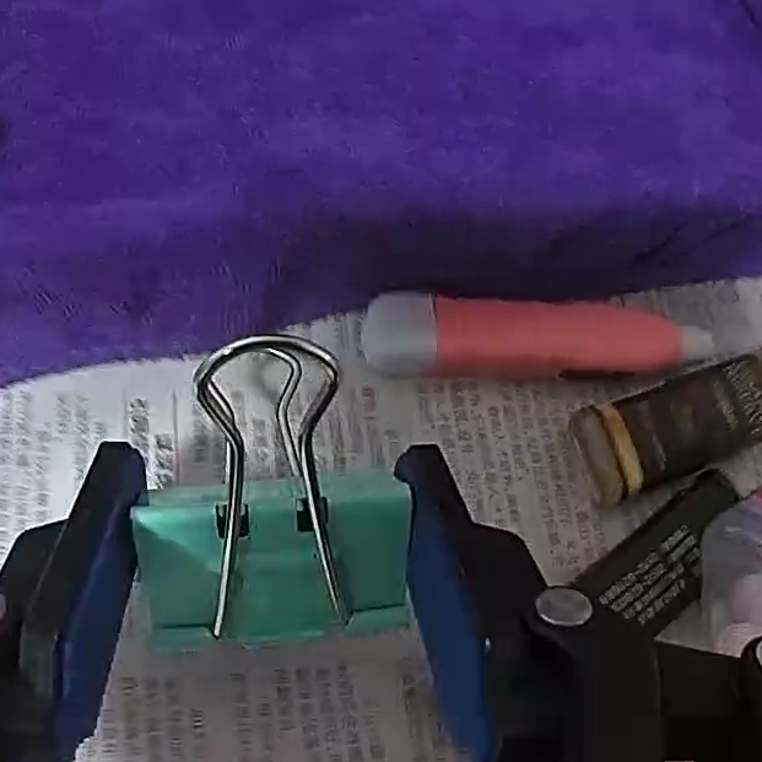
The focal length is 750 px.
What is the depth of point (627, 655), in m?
0.065
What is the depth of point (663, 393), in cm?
15.4
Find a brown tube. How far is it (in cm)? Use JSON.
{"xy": [685, 426], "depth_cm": 15.0}
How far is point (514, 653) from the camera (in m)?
0.069
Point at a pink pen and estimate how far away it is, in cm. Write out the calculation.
Position in the image: (447, 338)
Edges: (537, 378), (541, 303)
Apparent size = √((541 − 537)² + (378 − 303)²) = 75 px
True size ≈ 1.7 cm
Depth = focal length × true size / apparent size = 750 × 1.7 / 75 = 17.0 cm
